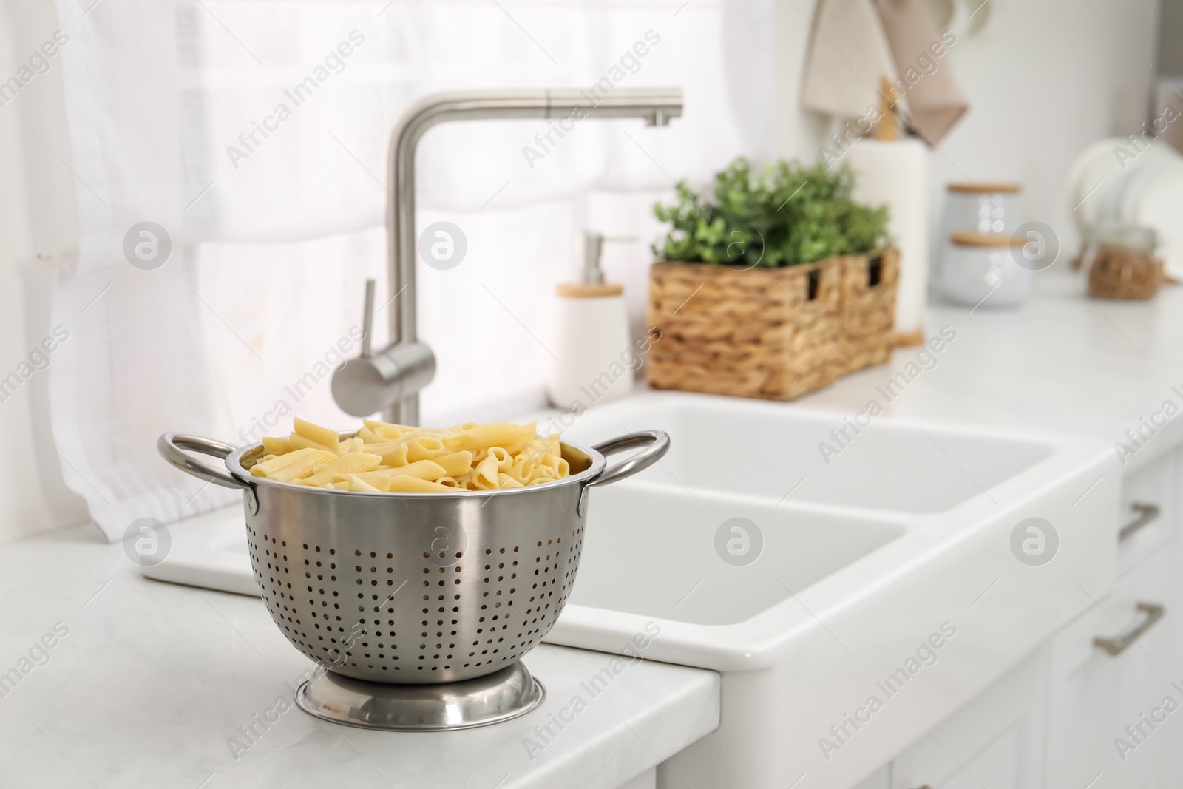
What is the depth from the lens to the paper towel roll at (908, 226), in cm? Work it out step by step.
Edges: (898, 140), (898, 345)
True span across the view ≈ 20.7 cm
Apparent span = 345 − 140 = 205 px
Focal length ≈ 3010 px
Depth = focal length × true span / apparent span = 3010 × 20.7 / 205 = 303.9 cm
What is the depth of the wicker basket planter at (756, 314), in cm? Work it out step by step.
Edges: (648, 336), (894, 319)
True span across the view ≈ 22.1 cm
Apparent span = √((894 − 648)² + (336 − 319)²) = 247 px
Depth = focal length × true span / apparent span = 3010 × 22.1 / 247 = 269.3 cm
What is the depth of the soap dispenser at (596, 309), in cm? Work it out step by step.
Edges: (589, 230), (589, 406)
True span across the view ≈ 15.6 cm
Apparent span = 406 − 230 = 176 px
Depth = focal length × true span / apparent span = 3010 × 15.6 / 176 = 266.8 cm
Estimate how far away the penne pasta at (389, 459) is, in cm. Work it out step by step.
Edges: (258, 459), (569, 465)
True span across the view ≈ 20.0 cm
Apparent span = √((569 − 258)² + (465 − 459)²) = 311 px
Depth = focal length × true span / apparent span = 3010 × 20.0 / 311 = 193.6 cm
